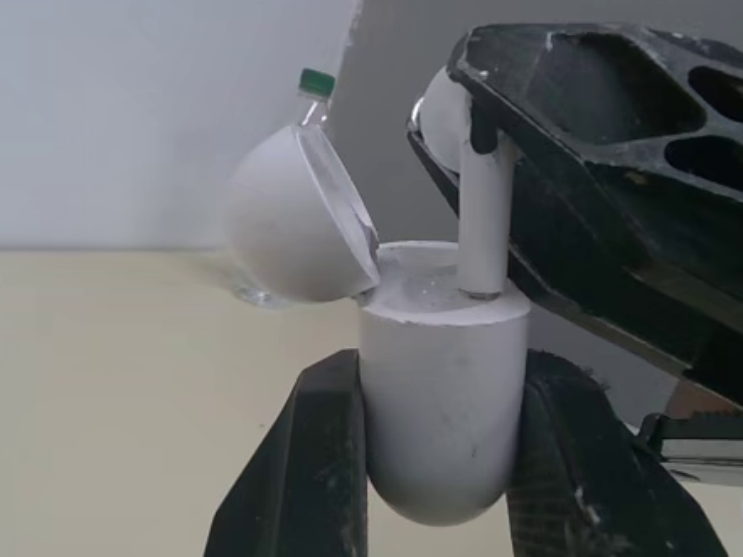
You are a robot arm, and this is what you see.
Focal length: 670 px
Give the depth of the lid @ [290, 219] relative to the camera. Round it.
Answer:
7 cm
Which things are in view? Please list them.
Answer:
Rounded white object, dome-shaped white part, white cylinder, green cap, black gripper fingers, dark mechanical part, cream surface
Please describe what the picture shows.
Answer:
Black gripper fingers hold a rounded white object with a tilted dome-shaped part, while a dark mechanical part holds a white cylinder against its top, above a cream surface.
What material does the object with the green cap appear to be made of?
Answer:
Clear plastic
